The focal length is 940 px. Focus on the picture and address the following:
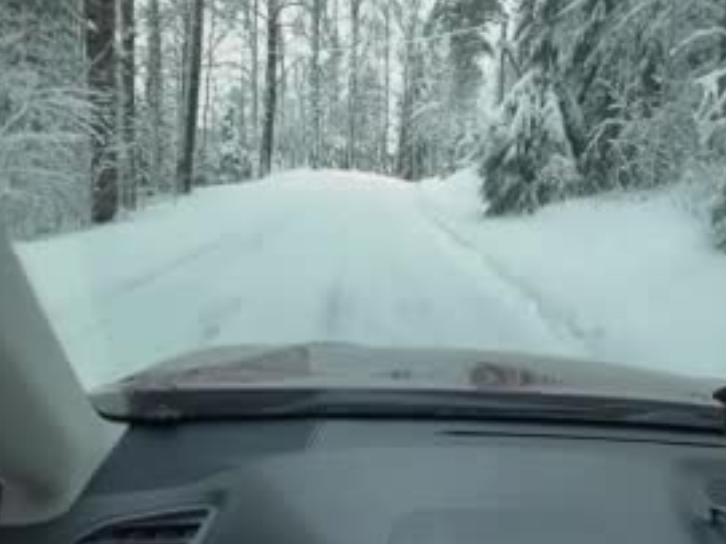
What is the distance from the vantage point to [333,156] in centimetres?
2808

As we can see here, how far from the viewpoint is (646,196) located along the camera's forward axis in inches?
473

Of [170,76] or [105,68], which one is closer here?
[105,68]

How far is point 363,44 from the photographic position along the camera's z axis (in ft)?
28.8

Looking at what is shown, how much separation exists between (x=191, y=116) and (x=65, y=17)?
221 inches

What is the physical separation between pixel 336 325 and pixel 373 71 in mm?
6422

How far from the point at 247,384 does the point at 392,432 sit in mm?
400

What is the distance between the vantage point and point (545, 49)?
1440 cm

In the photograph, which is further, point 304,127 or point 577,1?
point 304,127

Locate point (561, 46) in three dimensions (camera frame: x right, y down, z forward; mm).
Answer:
(3048, -3432, 14284)

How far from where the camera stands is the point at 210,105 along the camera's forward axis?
18.0 m

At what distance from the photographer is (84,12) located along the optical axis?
8.70m

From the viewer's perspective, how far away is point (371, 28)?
838 centimetres

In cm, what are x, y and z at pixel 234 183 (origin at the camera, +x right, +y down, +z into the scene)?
(-295, -204, 2246)

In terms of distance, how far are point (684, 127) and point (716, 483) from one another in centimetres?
1013

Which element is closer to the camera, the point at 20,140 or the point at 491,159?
the point at 20,140

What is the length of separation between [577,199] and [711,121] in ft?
15.3

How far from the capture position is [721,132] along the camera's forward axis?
933 cm

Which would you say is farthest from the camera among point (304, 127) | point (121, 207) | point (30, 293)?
point (304, 127)

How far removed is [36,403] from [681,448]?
5.03ft

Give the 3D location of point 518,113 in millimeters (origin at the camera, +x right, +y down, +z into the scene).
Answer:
(2446, -2461, 14601)

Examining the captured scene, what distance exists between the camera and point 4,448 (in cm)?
164

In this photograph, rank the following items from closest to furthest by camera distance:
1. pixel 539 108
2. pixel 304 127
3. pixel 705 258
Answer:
pixel 705 258 < pixel 539 108 < pixel 304 127
